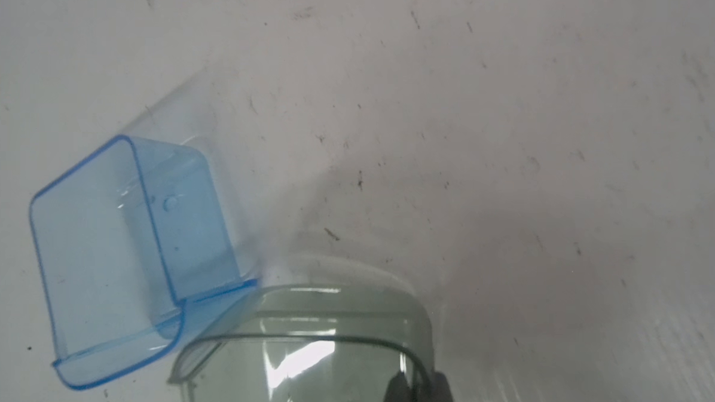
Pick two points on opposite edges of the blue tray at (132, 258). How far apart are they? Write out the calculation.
Real size ≈ 7.5 cm
Opposite edges: (87, 158), (167, 352)
Apparent size = √((167 - 87)² + (352 - 158)²) = 210 px
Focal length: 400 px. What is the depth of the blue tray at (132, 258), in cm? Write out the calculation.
Depth = focal length · real size / apparent size = 400 · 7.5 / 210 = 14.3 cm
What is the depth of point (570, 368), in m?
0.100
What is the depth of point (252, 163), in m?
0.130
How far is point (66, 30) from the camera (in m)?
0.159
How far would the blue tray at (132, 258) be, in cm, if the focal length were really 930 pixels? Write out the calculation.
Depth = focal length · real size / apparent size = 930 · 7.5 / 210 = 33.2 cm
